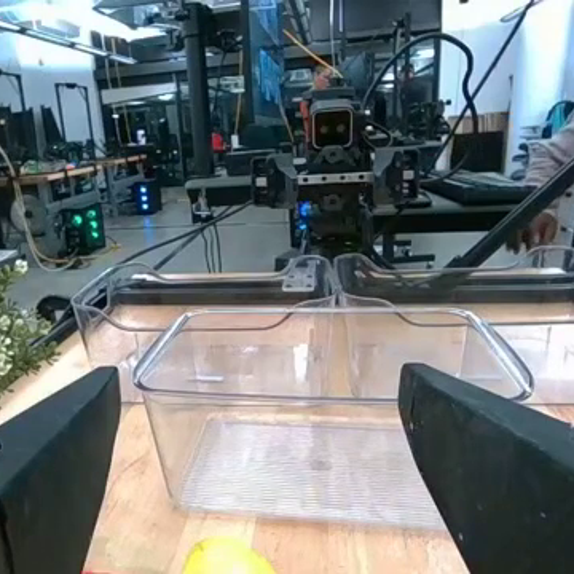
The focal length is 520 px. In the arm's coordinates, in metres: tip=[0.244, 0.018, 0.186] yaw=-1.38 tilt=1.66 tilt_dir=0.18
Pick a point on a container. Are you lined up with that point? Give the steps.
Container: at (283, 448)
Spot straight below the gripper: below the image
Error right in the image ~ 0.034 m
Error up in the image ~ 0.269 m
Image right, in the arm's axes = (cos(yaw), sin(yaw)) = (cos(-1.38), sin(-1.38)) = (0.190, -0.982)
Image up, in the arm's axes = (-sin(yaw), cos(yaw)) = (0.982, 0.190)
Move = error right * image right + error up * image up = 0.034 * (0.190, -0.982) + 0.269 * (0.982, 0.190) = (0.271, 0.018) m
Goal = tip + move = (0.244, 0.018) + (0.271, 0.018) = (0.515, 0.036) m
Distance to move = sqrt(0.271**2 + 0.018**2) = 0.272 m
Lined up (within 0.02 m)? 0.272 >= 0.02, so no
